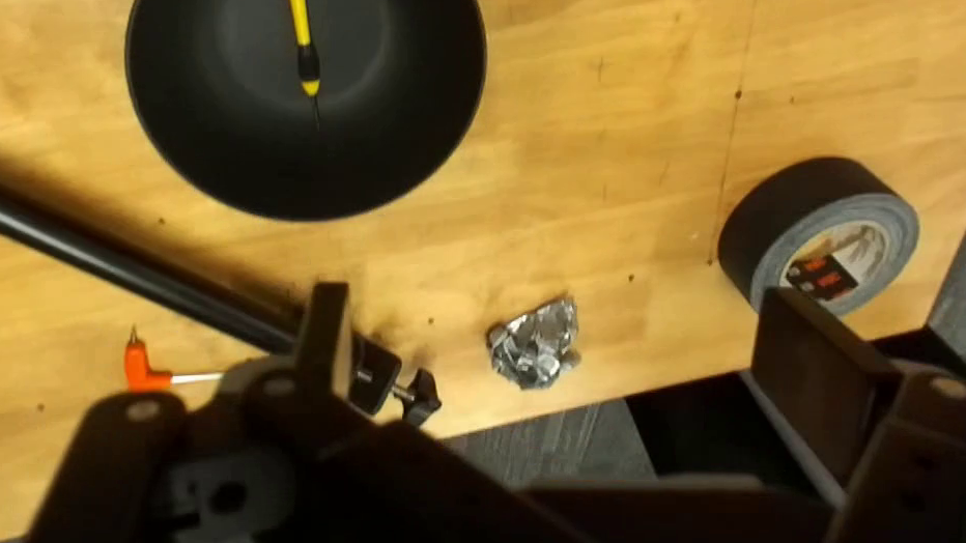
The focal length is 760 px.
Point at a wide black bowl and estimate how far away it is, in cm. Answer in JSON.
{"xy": [283, 166], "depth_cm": 42.3}
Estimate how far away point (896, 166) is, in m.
0.572
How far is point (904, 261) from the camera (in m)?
0.565
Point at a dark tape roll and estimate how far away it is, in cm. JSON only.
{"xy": [822, 202], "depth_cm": 51.8}
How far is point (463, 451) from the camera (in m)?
2.266
